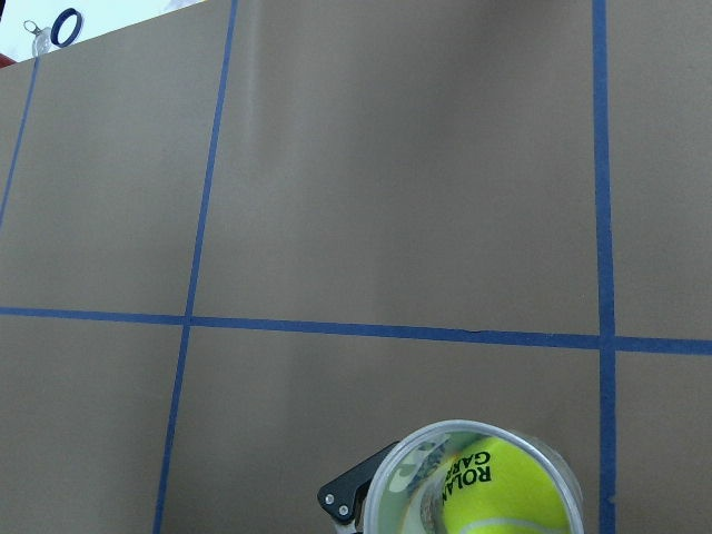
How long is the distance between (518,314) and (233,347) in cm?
27.9

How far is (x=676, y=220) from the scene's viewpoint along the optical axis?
35.7 cm

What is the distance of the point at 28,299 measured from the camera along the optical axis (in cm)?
68.7

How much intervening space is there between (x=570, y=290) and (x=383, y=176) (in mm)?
192

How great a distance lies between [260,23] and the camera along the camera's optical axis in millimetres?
589

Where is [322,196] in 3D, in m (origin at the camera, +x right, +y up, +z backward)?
(-0.033, 0.067, -0.500)

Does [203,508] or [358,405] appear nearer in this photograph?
[358,405]

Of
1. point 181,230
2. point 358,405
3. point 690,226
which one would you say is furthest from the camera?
point 181,230

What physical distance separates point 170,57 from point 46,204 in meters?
0.272

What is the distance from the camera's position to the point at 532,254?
39.8 cm

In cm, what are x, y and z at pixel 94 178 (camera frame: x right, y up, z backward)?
(-34.5, 11.4, -67.4)

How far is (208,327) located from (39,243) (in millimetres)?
341

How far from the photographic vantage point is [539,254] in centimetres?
39.6

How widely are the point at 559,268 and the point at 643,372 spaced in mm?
91

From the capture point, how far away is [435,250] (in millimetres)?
435

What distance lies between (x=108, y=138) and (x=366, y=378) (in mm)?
491

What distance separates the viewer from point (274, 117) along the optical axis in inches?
21.69

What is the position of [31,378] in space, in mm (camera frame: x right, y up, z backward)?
(-412, -145, -650)

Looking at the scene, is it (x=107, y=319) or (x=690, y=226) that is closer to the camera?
(x=690, y=226)

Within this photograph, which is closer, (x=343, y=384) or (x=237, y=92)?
(x=343, y=384)

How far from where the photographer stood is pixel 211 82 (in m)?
0.608

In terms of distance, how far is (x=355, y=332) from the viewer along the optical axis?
45.4 cm

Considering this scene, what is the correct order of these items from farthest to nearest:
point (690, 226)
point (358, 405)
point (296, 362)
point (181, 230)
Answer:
1. point (181, 230)
2. point (296, 362)
3. point (358, 405)
4. point (690, 226)
